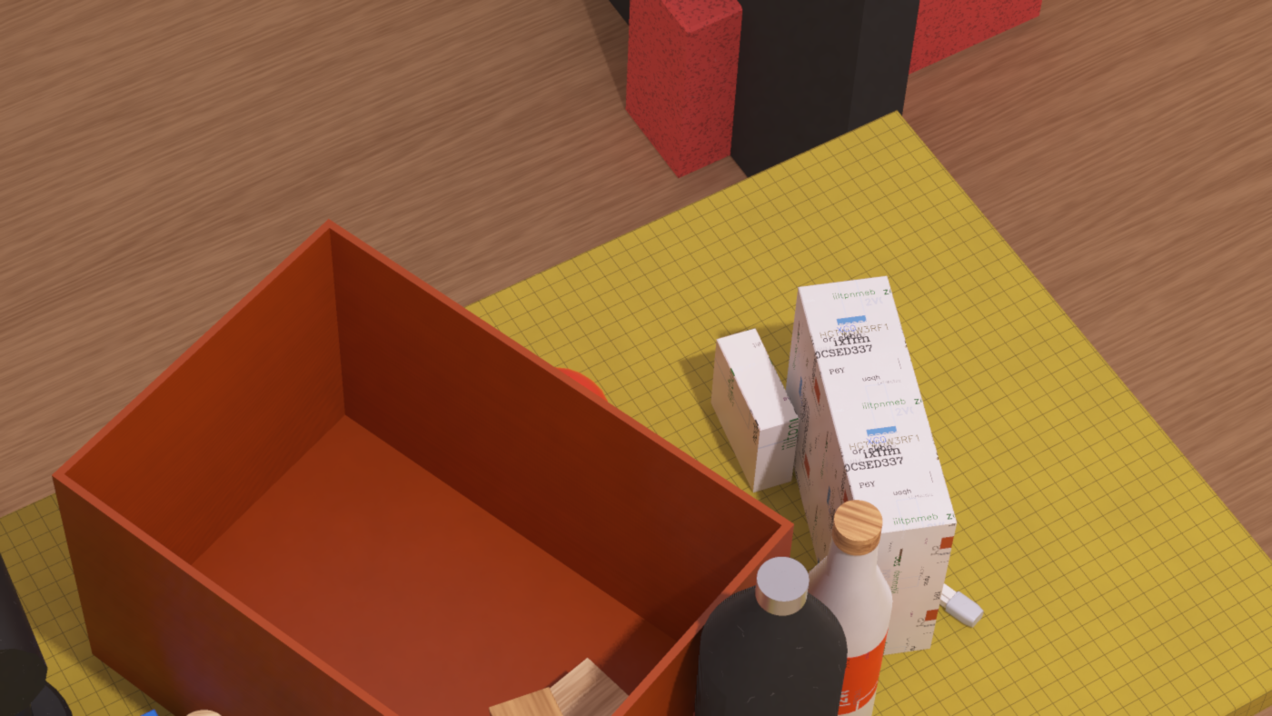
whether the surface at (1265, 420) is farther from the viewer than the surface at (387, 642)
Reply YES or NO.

YES

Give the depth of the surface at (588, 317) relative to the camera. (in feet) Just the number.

7.4

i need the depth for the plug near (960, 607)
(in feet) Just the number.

6.9

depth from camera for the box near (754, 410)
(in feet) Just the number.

6.9

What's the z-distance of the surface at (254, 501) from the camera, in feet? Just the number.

7.1

